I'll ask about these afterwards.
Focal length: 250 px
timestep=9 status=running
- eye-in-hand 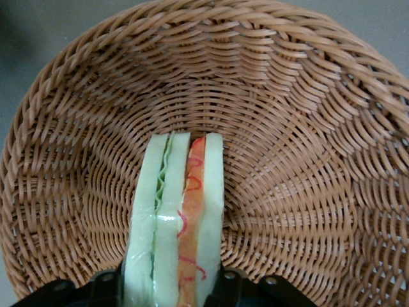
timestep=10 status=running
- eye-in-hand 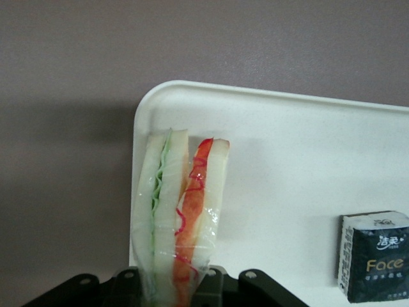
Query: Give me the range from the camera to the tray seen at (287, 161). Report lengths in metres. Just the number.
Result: 0.21
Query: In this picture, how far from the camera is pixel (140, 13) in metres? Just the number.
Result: 0.18
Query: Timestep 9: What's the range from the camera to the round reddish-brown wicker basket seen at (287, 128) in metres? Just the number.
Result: 0.17
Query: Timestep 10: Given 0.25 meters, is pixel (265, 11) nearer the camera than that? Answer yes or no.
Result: yes
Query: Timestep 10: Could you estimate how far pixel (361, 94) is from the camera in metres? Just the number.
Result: 0.20
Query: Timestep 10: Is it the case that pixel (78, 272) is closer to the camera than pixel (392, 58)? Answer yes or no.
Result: no
